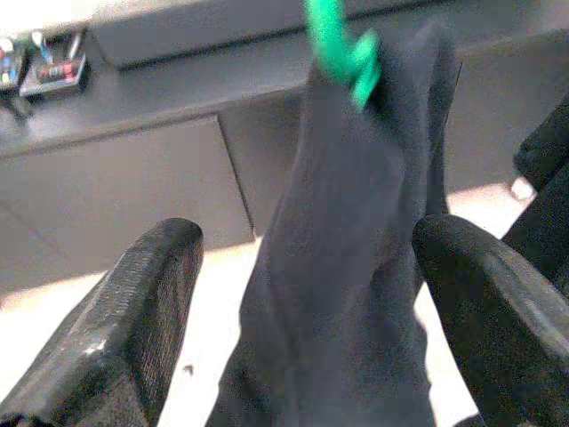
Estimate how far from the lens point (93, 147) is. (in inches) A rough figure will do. 20 in
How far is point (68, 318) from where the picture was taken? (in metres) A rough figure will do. 0.06 m
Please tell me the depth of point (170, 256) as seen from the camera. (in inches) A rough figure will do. 3 in
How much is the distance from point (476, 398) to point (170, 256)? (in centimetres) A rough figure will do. 7 cm
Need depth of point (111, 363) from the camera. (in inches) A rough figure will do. 2 in
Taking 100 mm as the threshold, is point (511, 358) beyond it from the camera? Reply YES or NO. NO
